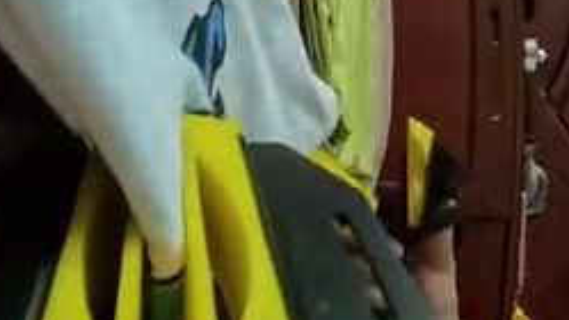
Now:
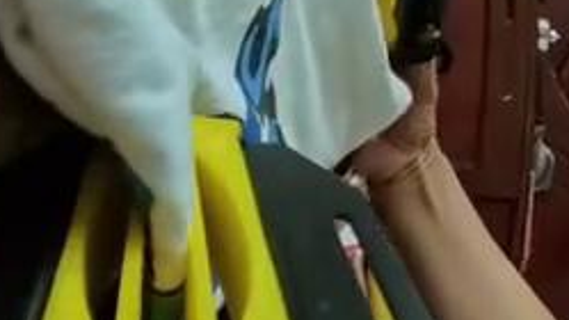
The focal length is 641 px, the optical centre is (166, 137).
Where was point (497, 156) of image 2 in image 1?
[487, 176]
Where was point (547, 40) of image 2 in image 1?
[535, 59]
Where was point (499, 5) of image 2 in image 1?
[484, 26]
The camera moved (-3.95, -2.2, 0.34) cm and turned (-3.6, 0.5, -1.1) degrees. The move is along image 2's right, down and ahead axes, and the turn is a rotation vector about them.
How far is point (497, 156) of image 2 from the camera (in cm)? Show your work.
Match in image 1: (487, 176)
Lens distortion: too large to triangulate
Depth by eye ≈ 129.1 cm
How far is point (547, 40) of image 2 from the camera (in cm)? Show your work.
Match in image 1: (535, 59)
Lens distortion: too large to triangulate
Depth by eye ≈ 139.8 cm
